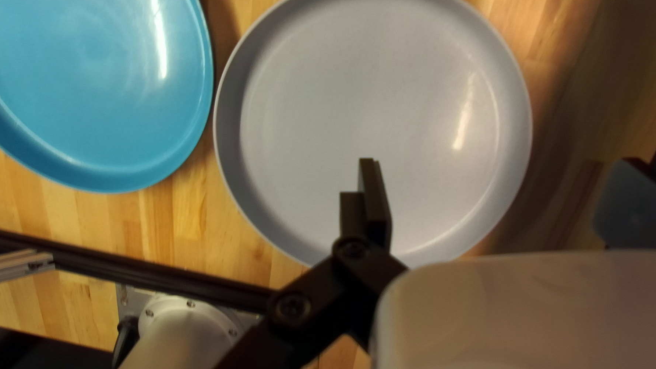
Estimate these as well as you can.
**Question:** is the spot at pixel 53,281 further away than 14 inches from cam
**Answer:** Yes

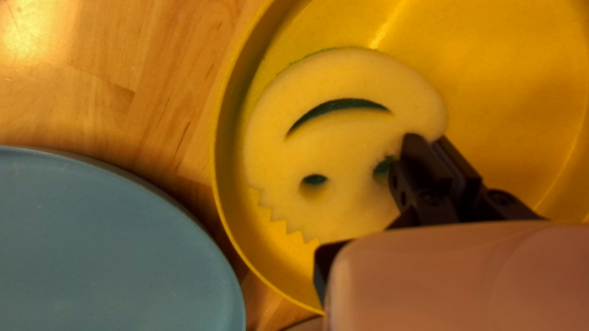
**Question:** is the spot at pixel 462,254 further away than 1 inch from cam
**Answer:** Yes

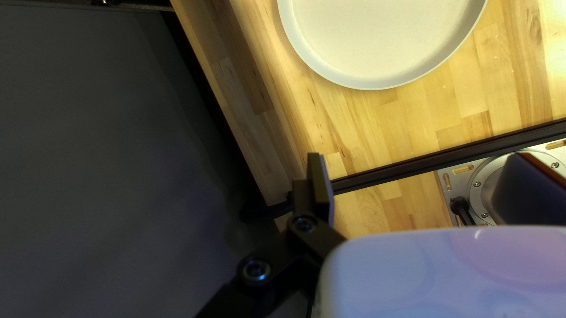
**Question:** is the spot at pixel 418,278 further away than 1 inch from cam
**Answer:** Yes

